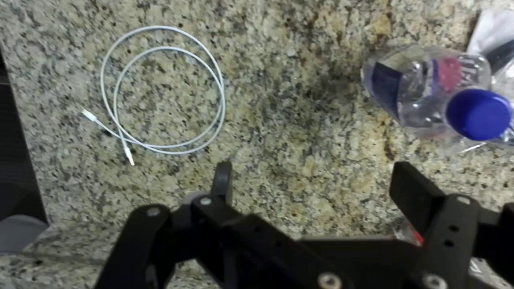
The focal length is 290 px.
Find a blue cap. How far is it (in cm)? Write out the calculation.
Location: (479, 109)
Edge pixels: (468, 138), (489, 90)
Span in pixels = sqrt((489 - 468)^2 + (138 - 90)^2) = 52 px
Real span: about 3.0 cm
Distance from the camera = focal length * real span / span in pixels = 290 * 3.0 / 52 = 16.7 cm
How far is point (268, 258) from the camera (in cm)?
7.9
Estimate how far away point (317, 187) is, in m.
0.409
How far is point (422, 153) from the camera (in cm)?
37.5
